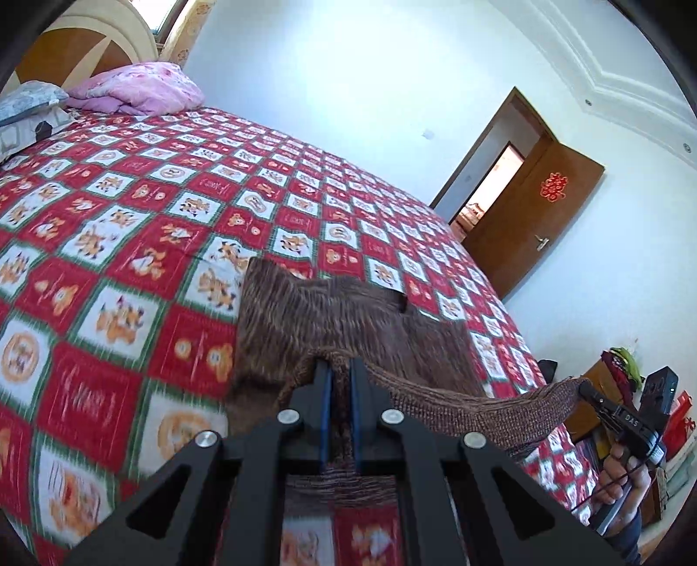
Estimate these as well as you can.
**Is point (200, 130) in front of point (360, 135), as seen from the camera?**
Yes.

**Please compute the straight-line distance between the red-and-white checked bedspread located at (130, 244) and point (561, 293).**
2607 millimetres.

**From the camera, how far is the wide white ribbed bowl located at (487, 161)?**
I don't see any wide white ribbed bowl in this image.

